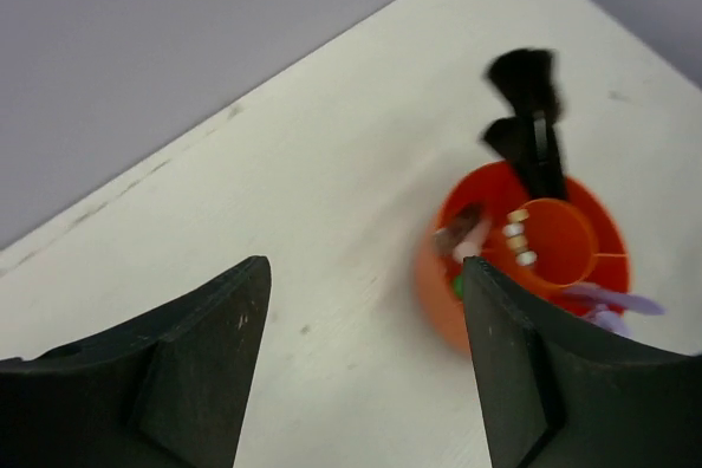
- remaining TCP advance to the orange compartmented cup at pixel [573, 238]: 4 in
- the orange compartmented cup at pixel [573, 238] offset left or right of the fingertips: right: 5 in
